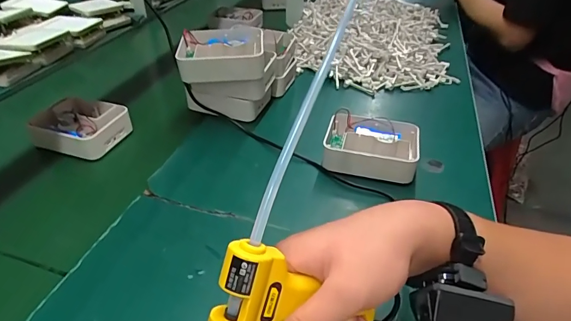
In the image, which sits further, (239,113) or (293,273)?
(239,113)

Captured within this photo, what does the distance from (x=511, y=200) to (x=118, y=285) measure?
162.0 centimetres

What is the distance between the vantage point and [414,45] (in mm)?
876

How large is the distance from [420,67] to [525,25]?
1.334 feet

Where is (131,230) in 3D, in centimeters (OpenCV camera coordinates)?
(-18.1, 8.2, 45.0)

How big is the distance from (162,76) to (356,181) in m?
0.83

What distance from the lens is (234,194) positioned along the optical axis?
0.52 m

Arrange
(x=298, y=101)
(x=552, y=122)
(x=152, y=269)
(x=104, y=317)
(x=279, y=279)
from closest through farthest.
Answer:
(x=279, y=279), (x=104, y=317), (x=152, y=269), (x=298, y=101), (x=552, y=122)

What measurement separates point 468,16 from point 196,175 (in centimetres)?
103.8

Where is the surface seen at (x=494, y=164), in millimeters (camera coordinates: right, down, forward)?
(663, 11, 1214)

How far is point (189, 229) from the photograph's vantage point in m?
0.45

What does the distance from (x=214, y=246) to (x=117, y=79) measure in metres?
0.88

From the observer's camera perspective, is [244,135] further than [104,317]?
Yes

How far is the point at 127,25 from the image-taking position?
1038 millimetres

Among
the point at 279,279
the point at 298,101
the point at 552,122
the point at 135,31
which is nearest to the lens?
the point at 279,279

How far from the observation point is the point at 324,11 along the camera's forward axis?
3.346 ft

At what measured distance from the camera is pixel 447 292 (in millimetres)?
265

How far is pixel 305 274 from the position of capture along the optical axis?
0.27m

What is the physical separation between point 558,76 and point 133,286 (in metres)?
1.15

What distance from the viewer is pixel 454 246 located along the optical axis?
281 mm

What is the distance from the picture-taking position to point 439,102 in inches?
29.29

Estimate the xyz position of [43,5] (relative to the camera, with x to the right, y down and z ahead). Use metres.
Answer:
(-0.660, -0.424, 1.048)

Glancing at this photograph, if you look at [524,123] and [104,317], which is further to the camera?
[524,123]
